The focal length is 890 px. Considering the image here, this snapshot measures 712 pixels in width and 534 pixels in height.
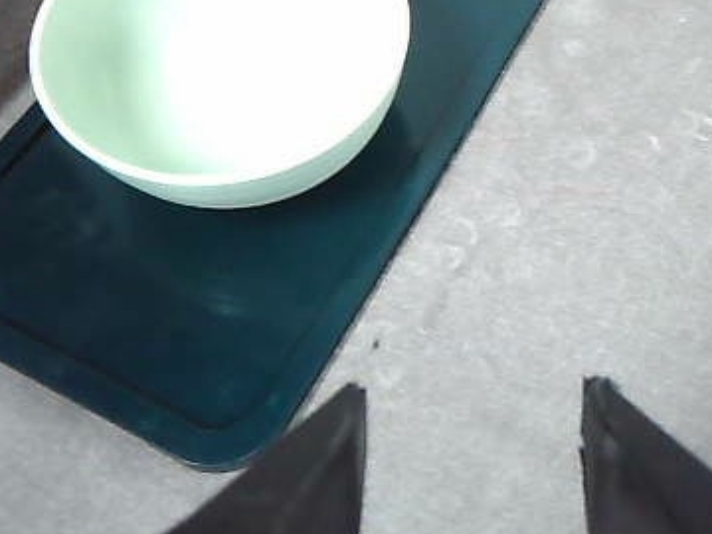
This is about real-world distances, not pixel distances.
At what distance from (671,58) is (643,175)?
0.063 meters

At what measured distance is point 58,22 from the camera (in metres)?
0.341

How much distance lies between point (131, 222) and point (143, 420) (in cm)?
8.1

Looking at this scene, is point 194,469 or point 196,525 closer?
point 196,525

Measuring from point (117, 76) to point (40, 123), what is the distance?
4.5cm

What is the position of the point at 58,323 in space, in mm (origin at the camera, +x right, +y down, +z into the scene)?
(-108, 20, 350)

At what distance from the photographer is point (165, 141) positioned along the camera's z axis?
1.197 ft

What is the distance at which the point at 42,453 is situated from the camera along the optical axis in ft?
1.096

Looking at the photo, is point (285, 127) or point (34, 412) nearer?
point (34, 412)

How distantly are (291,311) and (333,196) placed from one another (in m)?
0.051

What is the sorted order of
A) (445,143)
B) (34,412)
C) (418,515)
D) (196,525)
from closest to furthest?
(196,525)
(418,515)
(34,412)
(445,143)

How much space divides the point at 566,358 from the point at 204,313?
0.136m

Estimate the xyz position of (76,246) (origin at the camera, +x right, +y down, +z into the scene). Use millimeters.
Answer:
(-106, -9, 362)

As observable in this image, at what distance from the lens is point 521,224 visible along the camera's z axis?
353 millimetres

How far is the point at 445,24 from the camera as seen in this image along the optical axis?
393 mm

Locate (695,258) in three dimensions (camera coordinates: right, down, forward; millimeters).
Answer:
(133, -3, 340)

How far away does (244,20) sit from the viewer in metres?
0.378

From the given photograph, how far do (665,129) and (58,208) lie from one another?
24.9cm

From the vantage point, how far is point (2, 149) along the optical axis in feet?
1.252

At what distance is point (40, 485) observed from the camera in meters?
0.329

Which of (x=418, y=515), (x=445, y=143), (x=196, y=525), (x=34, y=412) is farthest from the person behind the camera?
(x=445, y=143)

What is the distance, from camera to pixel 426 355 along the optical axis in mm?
335

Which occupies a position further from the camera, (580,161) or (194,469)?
(580,161)
